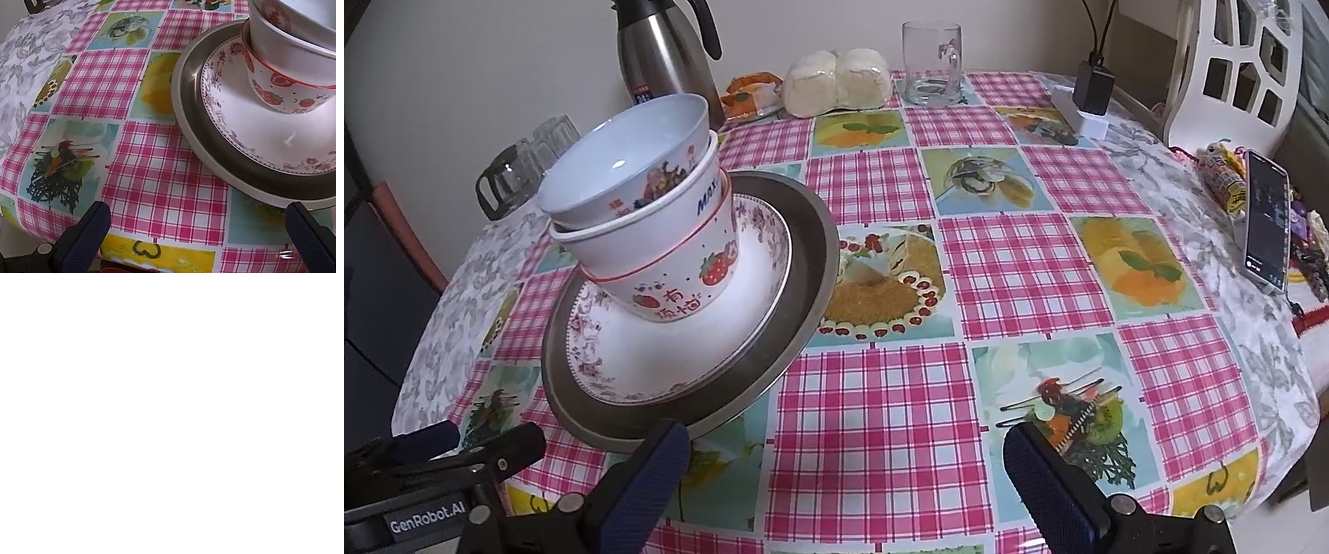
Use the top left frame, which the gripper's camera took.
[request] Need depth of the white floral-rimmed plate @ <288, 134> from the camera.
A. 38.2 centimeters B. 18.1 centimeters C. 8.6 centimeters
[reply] B
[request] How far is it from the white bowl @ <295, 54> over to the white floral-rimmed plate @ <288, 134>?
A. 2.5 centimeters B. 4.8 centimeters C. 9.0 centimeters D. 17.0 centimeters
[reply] C
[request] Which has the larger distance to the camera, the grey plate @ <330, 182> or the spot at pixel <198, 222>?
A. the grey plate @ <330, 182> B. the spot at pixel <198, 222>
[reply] B
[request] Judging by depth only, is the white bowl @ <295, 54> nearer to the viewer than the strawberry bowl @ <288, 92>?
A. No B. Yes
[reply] B
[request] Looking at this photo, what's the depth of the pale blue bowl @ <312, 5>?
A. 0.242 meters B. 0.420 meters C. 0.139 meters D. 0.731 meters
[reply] C
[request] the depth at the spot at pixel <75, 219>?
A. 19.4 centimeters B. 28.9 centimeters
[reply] A
